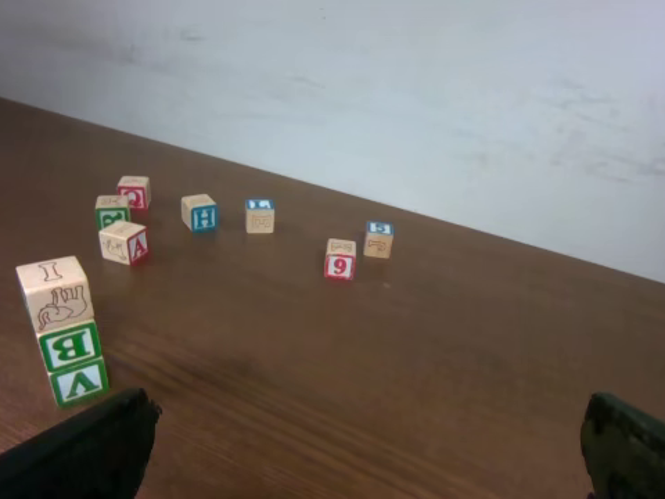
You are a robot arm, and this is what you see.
### Is the point at <173, 74> further away from the camera than the point at <319, 35>? Format: JSON
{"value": true}

### I'm checking: the pale wall at <481, 97> further than 300 millimeters from the camera? Format: JSON
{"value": true}

### Depth-wise, the point at <36, 164> or the point at <619, 106>: which comes first? Format: JSON
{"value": "point at <619, 106>"}

### Estimate the true distance between the point at <173, 74> and the pale wall at <481, 97>. (in millimetres) Format: JSON
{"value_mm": 469}

### which is nearer, the point at <176, 104> or the point at <284, 51>
Format: JSON
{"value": "point at <284, 51>"}

### Depth of the point at <10, 319> from the viewer (millimetres)? Format: JSON
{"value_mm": 368}

